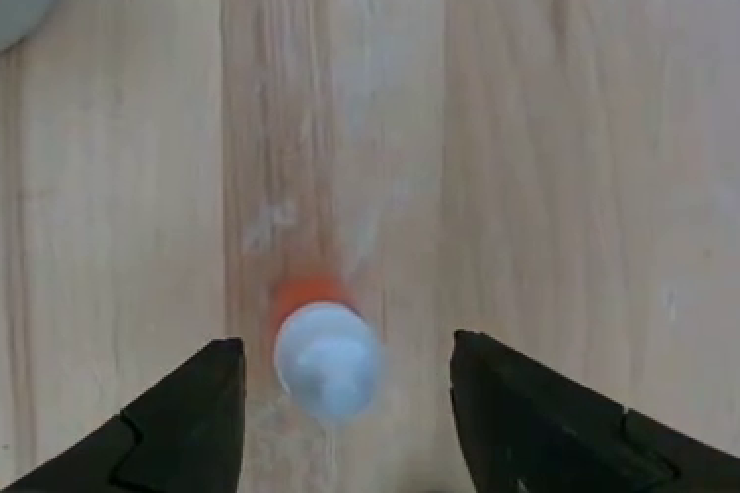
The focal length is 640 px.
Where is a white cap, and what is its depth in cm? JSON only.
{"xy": [328, 361], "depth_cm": 10.4}
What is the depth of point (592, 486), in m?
0.066
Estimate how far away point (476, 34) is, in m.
0.138
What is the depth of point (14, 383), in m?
0.142
